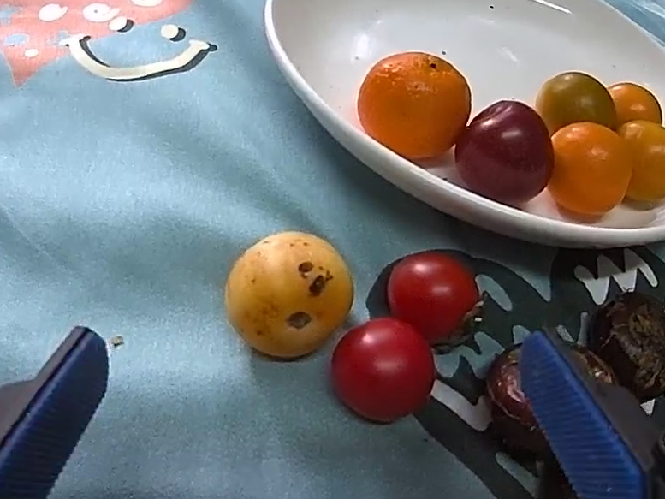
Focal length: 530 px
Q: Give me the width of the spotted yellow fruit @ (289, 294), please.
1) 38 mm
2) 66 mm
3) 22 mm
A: 1) 38 mm
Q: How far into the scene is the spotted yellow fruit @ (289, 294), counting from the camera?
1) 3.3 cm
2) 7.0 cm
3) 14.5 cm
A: 3) 14.5 cm
